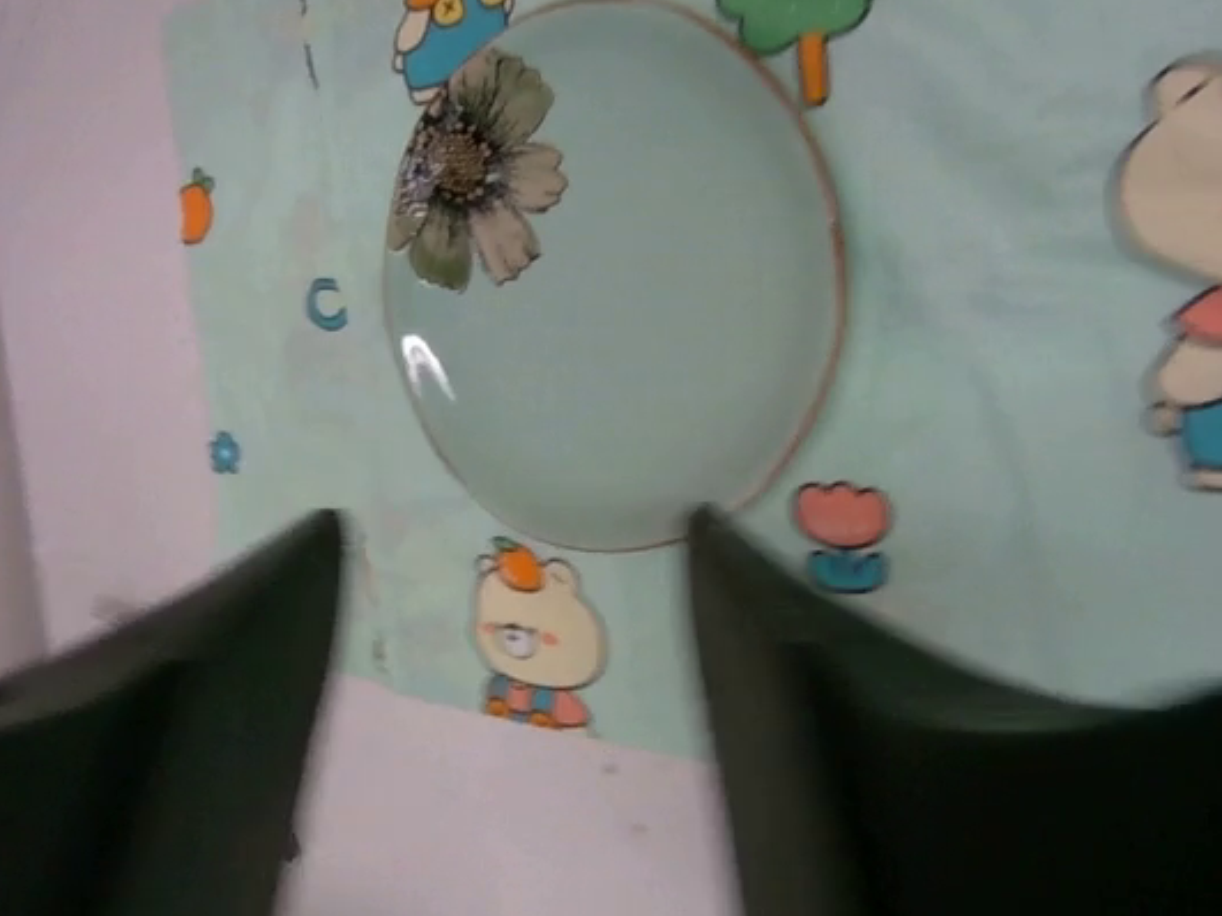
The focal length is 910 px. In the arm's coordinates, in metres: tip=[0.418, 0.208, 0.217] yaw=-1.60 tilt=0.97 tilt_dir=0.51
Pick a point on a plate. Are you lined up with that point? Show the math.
Plate: at (615, 275)
Where the gripper would land if it went straight down: (872, 424)
Offset right in the picture ~ -0.093 m
Offset up in the picture ~ 0.052 m
Picture right, in the arm's axes = (cos(yaw), sin(yaw)) = (cos(-1.60), sin(-1.60)) = (-0.029, -1.000)
Picture up, in the arm's axes = (-sin(yaw), cos(yaw)) = (1.000, -0.029)
Move = offset right * picture right + offset up * picture up = -0.093 * (-0.029, -1.000) + 0.052 * (1.000, -0.029) = (0.055, 0.091) m
Target = tip + move = (0.418, 0.208) + (0.055, 0.091) = (0.473, 0.299) m
Length of the move = sqrt(0.055**2 + 0.091**2) = 0.106 m
Lined up (within 0.02 m)? 0.106 >= 0.02, so no
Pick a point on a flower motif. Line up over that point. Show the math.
Flower motif: at (472, 171)
Where the gripper would land if it went straight down: (872, 424)
Offset right in the picture ~ -0.156 m
Offset up in the picture ~ 0.097 m
Picture right, in the arm's axes = (cos(yaw), sin(yaw)) = (cos(-1.60), sin(-1.60)) = (-0.029, -1.000)
Picture up, in the arm's axes = (-sin(yaw), cos(yaw)) = (1.000, -0.029)
Move = offset right * picture right + offset up * picture up = -0.156 * (-0.029, -1.000) + 0.097 * (1.000, -0.029) = (0.102, 0.153) m
Target = tip + move = (0.418, 0.208) + (0.102, 0.153) = (0.520, 0.361) m
Length of the move = sqrt(0.102**2 + 0.153**2) = 0.184 m
Already lined up (within 0.02 m)? 0.184 >= 0.02, so no
